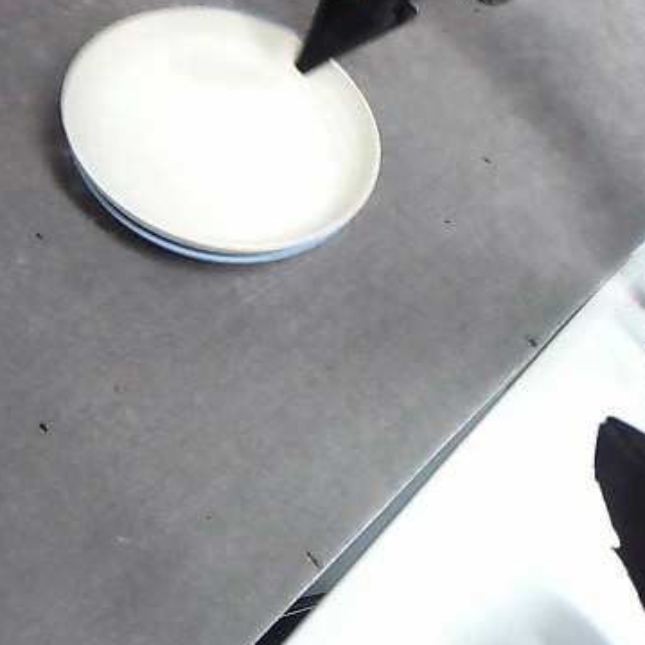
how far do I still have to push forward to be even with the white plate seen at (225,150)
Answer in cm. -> about 44 centimetres
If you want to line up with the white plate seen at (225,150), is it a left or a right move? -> left
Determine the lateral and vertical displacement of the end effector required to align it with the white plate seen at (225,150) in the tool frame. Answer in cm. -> left 5 centimetres, down 6 centimetres
